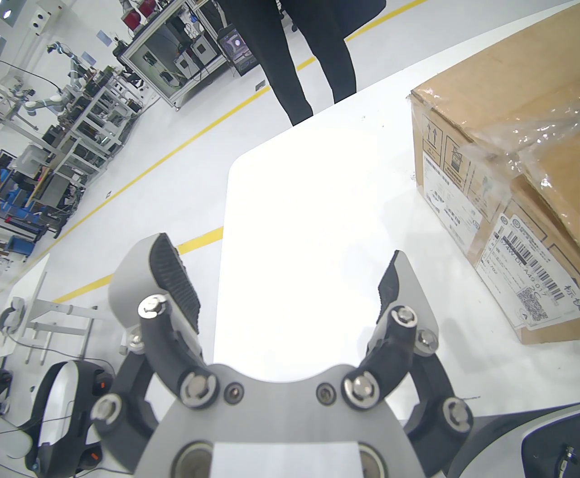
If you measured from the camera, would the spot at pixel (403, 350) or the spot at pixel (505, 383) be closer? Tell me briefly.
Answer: the spot at pixel (403, 350)
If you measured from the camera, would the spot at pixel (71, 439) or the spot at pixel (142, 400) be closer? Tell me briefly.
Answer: the spot at pixel (142, 400)
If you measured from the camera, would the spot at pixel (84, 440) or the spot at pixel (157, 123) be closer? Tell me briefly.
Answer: the spot at pixel (84, 440)
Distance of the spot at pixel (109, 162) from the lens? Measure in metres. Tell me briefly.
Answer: 3.682 meters, roughly.
